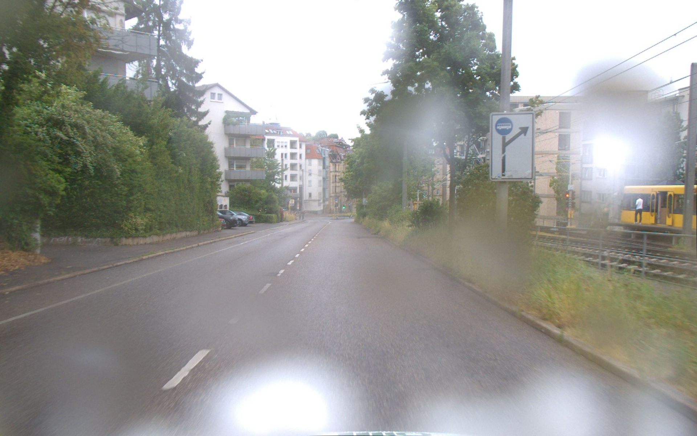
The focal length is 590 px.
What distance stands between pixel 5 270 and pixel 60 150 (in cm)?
761

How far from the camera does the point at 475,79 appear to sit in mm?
18589

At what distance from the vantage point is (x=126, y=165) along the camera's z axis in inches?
936

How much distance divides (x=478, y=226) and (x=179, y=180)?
1973 centimetres

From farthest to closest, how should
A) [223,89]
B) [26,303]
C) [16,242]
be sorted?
[223,89] > [16,242] > [26,303]

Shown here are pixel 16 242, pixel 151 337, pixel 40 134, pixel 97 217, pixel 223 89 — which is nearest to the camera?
pixel 151 337

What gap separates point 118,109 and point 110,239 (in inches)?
233

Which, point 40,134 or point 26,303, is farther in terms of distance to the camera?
point 40,134

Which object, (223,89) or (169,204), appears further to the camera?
(223,89)

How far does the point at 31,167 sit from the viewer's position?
639 inches

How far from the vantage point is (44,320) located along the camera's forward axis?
8448mm

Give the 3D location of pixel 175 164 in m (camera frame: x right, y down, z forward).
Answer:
(-9.22, -2.47, 30.17)

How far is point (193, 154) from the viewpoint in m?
33.1

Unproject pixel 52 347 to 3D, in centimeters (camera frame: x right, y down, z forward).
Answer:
(-337, 142, 656)

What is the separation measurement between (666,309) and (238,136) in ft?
243

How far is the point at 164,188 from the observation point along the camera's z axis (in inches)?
1084

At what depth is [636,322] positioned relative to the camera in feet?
21.3

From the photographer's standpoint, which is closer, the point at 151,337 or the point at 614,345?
the point at 614,345

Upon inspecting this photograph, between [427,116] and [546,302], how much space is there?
10543 mm

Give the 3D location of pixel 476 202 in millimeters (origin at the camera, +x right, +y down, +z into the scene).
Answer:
(2935, -266, 14054)

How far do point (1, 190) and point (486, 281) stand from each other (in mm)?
13670

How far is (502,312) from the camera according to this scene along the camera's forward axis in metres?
9.33

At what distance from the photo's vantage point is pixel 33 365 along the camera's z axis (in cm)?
585
